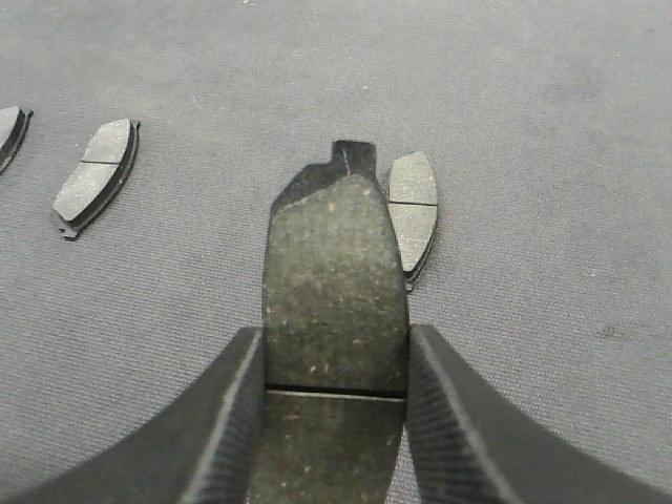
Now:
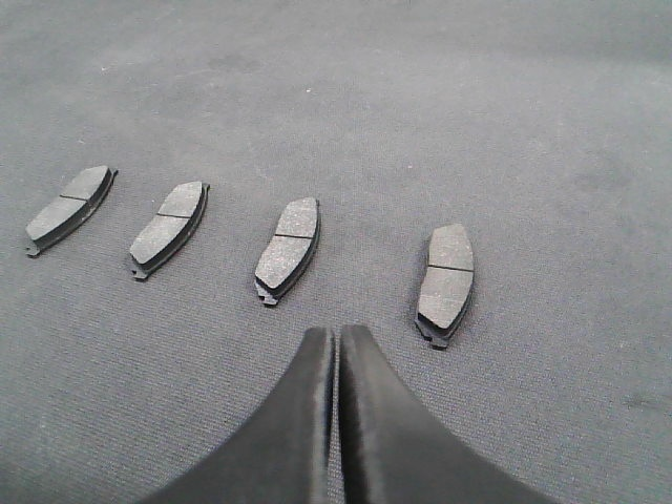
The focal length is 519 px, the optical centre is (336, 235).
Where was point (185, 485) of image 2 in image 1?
on the gripper
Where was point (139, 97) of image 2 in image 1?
[49, 19]
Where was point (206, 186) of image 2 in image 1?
[135, 124]
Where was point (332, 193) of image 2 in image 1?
[280, 124]
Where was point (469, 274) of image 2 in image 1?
[433, 209]
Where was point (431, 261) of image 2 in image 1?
[391, 197]
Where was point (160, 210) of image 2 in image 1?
[84, 156]
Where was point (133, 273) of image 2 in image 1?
[61, 231]
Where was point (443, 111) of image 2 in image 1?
[399, 19]
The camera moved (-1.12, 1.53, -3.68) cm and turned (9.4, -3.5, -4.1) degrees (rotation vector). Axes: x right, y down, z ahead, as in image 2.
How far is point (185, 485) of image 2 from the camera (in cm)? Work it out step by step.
Match in image 1: it moves with the camera, so can't triangulate
Estimated depth ≈ 6.4 cm
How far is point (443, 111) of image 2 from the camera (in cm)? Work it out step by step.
Match in image 1: (399, 19)
Lens distortion: small
Corrected for the turn = (399, 19) rotated by (-9.4, 3.5, 4.1) degrees = (439, 118)
Disparity in y = 118 - 111 = 7 px, too small to triangulate
Estimated depth ≈ 54.1 cm
